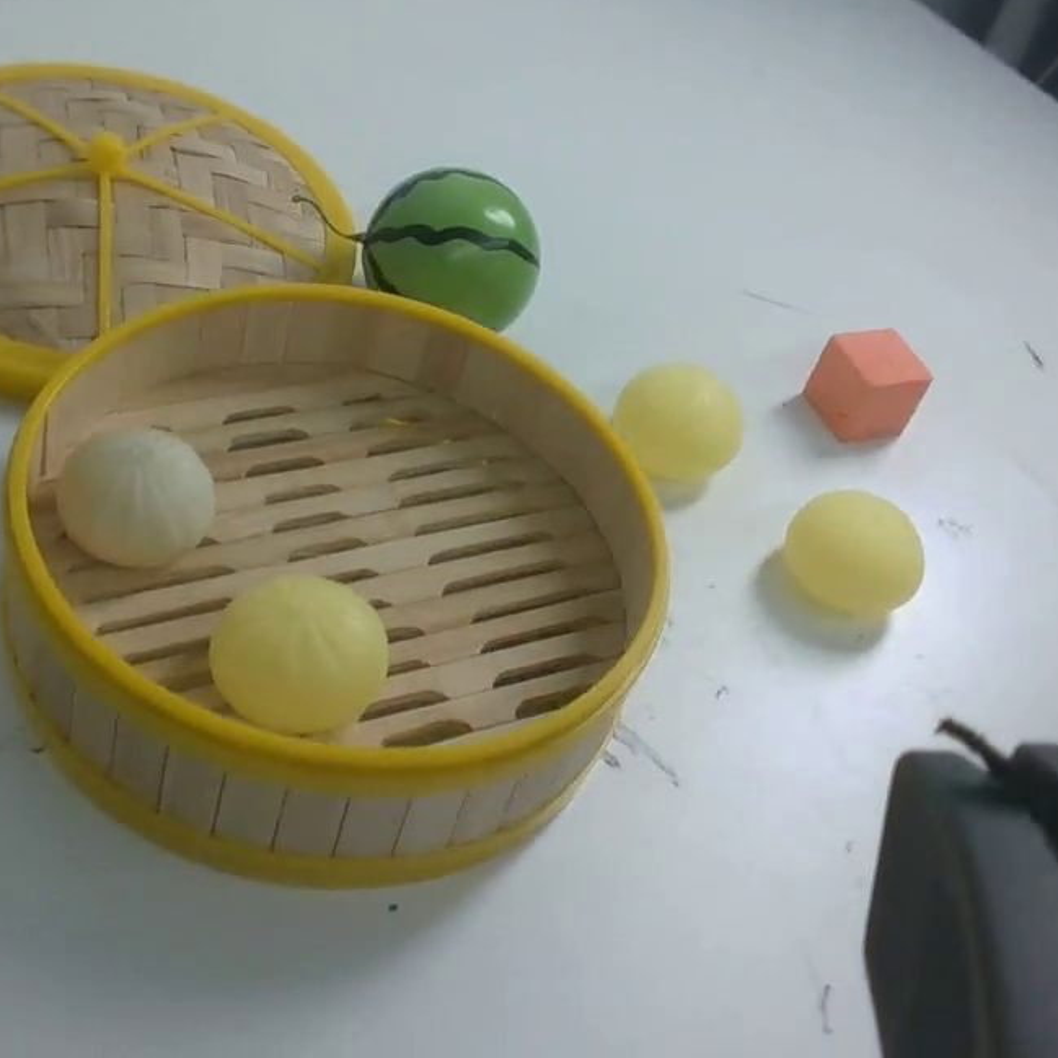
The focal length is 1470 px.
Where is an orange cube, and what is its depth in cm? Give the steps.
Location: (871, 379)
Edge pixels: (838, 437), (895, 333)
Size in pixels = sqrt((895 - 838)^2 + (437 - 333)^2) = 119 px
Physical size ≈ 5.2 cm
Depth = focal length * physical size / size in pixels = 1470 * 5.2 / 119 = 64.2 cm
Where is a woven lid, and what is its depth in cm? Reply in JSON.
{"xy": [59, 196], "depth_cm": 59.0}
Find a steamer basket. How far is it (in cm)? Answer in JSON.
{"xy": [429, 481], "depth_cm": 53.4}
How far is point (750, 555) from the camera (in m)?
0.584
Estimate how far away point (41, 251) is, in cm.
58.1
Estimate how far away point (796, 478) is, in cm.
62.1
